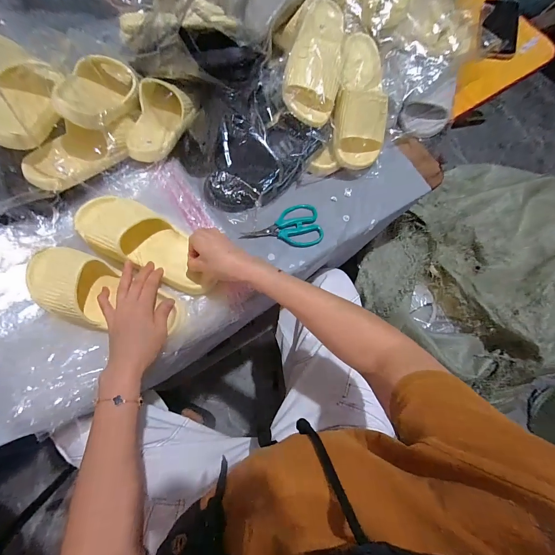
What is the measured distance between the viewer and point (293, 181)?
60.3 cm

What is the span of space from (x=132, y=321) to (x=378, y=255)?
24.25 inches

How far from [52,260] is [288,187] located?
440 millimetres

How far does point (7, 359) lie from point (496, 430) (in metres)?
0.606

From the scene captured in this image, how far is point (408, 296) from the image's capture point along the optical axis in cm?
78.1

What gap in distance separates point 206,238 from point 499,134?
197.5cm

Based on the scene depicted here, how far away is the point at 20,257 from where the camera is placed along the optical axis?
0.476 meters

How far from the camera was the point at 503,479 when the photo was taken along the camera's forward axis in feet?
0.541

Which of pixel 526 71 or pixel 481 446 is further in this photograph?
pixel 526 71

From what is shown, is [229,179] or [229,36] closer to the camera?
[229,179]

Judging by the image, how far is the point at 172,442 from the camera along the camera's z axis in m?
0.520

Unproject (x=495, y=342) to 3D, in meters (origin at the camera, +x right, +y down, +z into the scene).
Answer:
(0.556, 0.168, 0.767)

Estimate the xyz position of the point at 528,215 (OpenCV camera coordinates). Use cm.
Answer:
(68.6, -16.8, 84.7)

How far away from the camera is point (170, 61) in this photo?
0.502 meters

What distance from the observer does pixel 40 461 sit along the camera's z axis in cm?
78.9

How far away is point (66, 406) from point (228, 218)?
0.388m

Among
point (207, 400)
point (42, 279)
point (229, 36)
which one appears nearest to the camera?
point (42, 279)

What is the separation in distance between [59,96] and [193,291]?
37.2cm

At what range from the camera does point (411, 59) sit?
61.1 centimetres

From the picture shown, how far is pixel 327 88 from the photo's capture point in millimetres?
558

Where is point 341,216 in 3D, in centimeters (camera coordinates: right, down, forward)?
(12.4, -11.7, 58.9)

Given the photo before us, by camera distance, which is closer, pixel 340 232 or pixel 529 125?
pixel 340 232

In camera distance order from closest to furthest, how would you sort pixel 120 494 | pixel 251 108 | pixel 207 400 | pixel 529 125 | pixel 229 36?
pixel 120 494 < pixel 251 108 < pixel 229 36 < pixel 207 400 < pixel 529 125
